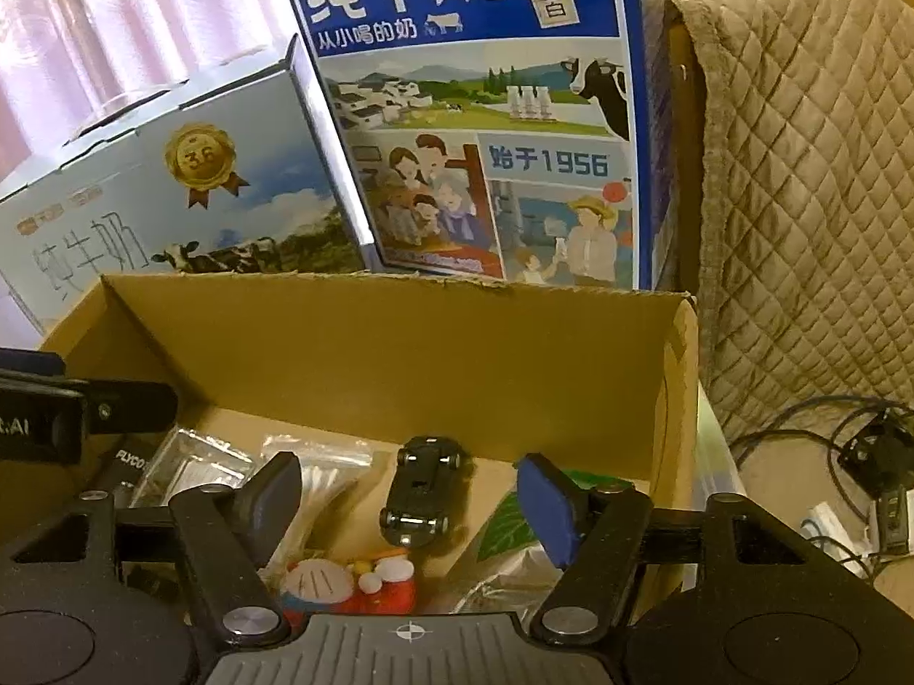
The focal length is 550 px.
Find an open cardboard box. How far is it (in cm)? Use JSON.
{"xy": [411, 333], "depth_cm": 24.1}
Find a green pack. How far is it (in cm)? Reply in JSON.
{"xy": [506, 529], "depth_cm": 23.4}
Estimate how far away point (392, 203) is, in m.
0.404
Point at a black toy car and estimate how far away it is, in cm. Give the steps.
Location: (419, 489)
Endpoints: (392, 483), (455, 501)
Size in the image = sqrt((455 - 392)^2 + (501 - 483)^2) = 66 px
Actual size ≈ 3.5 cm
Distance = focal length * actual size / size in the image = 550 * 3.5 / 66 = 29.2 cm
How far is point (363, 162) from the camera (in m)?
0.389
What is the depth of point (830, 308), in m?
0.444
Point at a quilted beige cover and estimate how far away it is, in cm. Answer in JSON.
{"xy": [833, 180], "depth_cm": 35.3}
